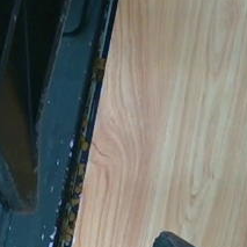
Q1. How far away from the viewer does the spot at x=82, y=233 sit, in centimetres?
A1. 35.8 centimetres.

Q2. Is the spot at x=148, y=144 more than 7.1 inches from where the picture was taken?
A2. Yep.

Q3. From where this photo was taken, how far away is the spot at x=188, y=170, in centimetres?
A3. 34.6 centimetres.

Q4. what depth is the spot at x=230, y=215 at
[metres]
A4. 0.330 metres.

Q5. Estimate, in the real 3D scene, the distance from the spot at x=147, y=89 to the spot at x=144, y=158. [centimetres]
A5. 5.0 centimetres.

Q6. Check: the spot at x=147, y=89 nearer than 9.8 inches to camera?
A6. Nope.

